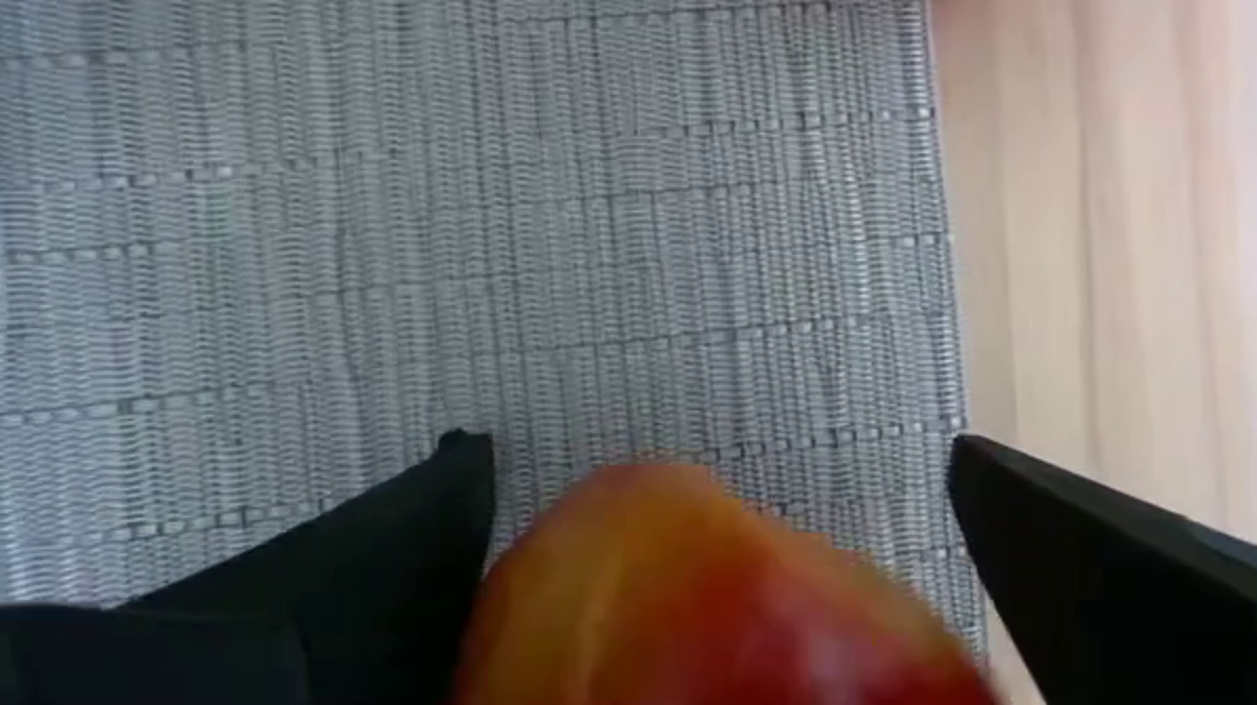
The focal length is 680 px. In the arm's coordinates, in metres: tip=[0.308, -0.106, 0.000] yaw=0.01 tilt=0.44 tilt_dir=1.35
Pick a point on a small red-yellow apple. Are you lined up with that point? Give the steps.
Small red-yellow apple: pixel (695, 594)
Going straight down, the gripper lands at: (727, 455)
Gap right in the image ≈ -0.011 m
Gap up in the image ≈ -0.011 m
Image right, in the arm's axes = (cos(yaw), sin(yaw)) = (cos(0.01), sin(0.01)) = (1.000, 0.010)
Image up, in the arm's axes = (-sin(yaw), cos(yaw)) = (-0.010, 1.000)
Move = gap right · image right + gap up · image up = -0.011 · (1.000, 0.010) + (-0.011) · (-0.010, 1.000) = (-0.011, -0.011) m
New position = tip + move = (0.308, -0.106) + (-0.011, -0.011) = (0.297, -0.117) m
Distance to move = √((-0.011)² + (-0.011)²) = 0.016 m
Lined up (within 0.02 m)? 0.016 < 0.02, so yes
